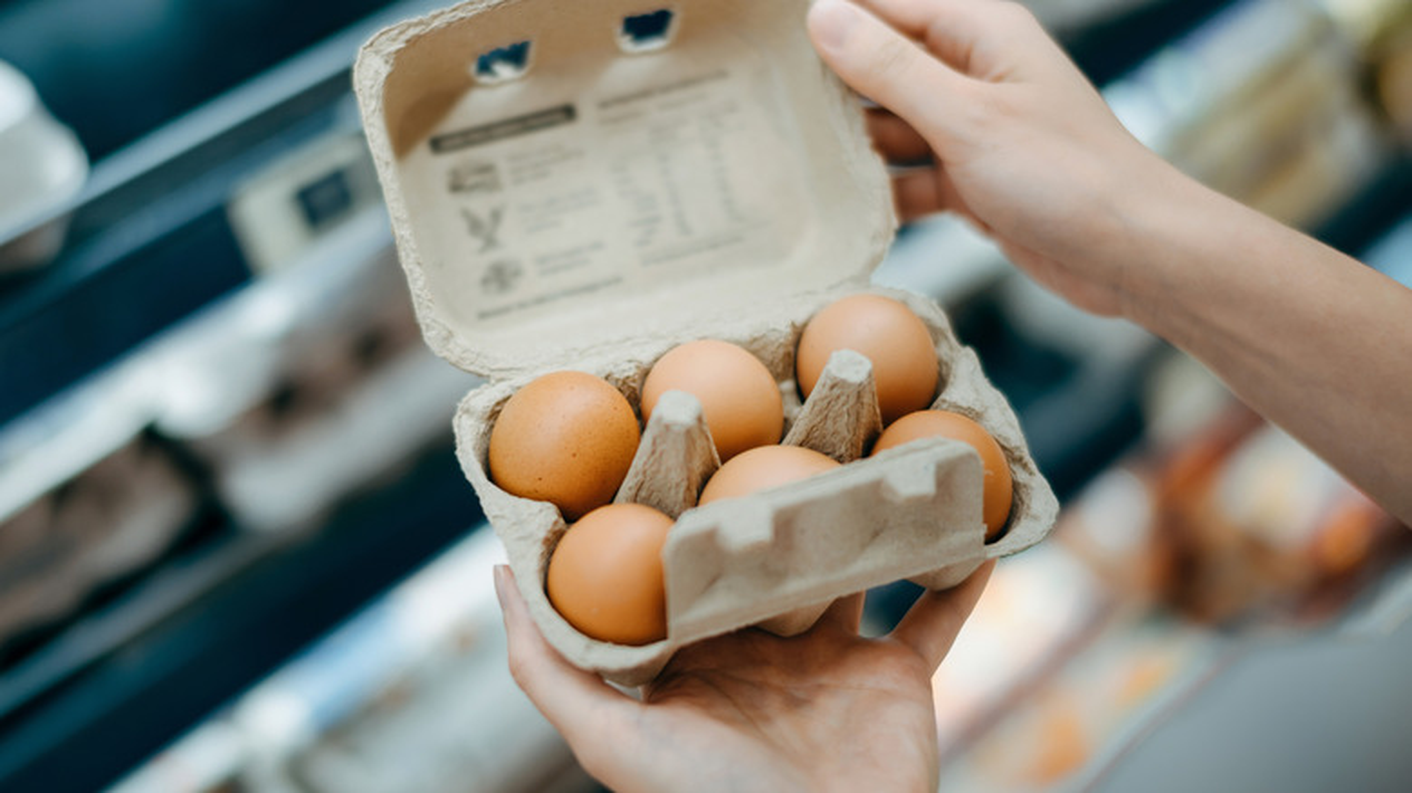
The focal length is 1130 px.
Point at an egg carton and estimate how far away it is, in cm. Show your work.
Position in the image: (782, 522)
Edges: (505, 544), (1032, 462)
Span in the image = √((1032 − 505)² + (544 − 462)²) = 533 px
True span ≈ 14.1 cm
Distance = focal length × true span / span in the image = 1130 × 14.1 / 533 = 29.9 cm
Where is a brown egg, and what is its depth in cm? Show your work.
Position in the image: (563, 442)
Edges: (489, 468), (636, 417)
Span in the image = √((636 − 489)² + (468 − 417)²) = 156 px
True span ≈ 4.5 cm
Distance = focal length × true span / span in the image = 1130 × 4.5 / 156 = 32.6 cm
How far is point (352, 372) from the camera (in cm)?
45.2
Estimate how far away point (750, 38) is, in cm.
40.2
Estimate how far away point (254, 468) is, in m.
0.444
